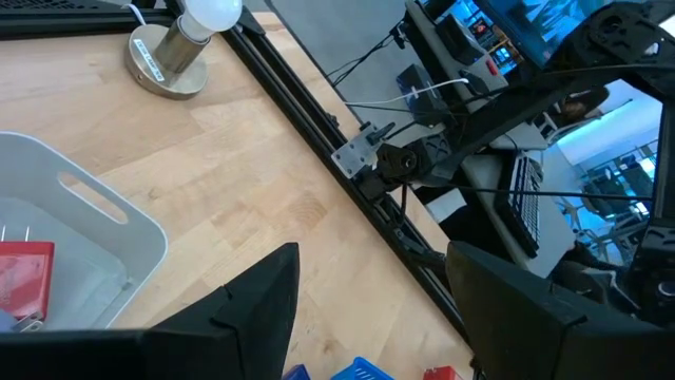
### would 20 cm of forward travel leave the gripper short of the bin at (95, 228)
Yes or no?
No.

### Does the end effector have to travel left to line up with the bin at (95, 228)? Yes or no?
Yes.

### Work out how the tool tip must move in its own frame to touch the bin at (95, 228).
Left: 21.7 cm, down: 7.0 cm, forward: 16.1 cm.

